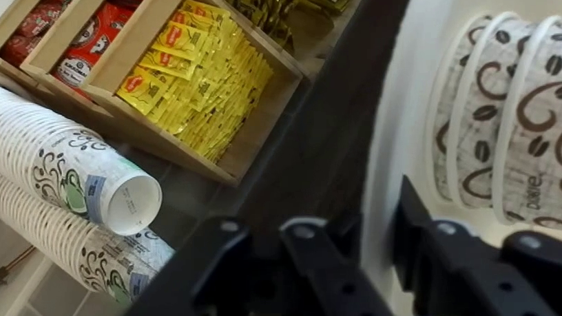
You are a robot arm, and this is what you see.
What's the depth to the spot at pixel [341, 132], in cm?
23.9 cm.
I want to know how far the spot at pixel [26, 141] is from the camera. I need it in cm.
50.6 cm.
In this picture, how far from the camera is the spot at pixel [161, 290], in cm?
10.3 cm.
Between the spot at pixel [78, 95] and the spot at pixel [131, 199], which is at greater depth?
The spot at pixel [78, 95].
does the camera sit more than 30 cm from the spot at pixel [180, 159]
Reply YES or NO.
YES.
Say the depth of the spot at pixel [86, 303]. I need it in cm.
66.8 cm.
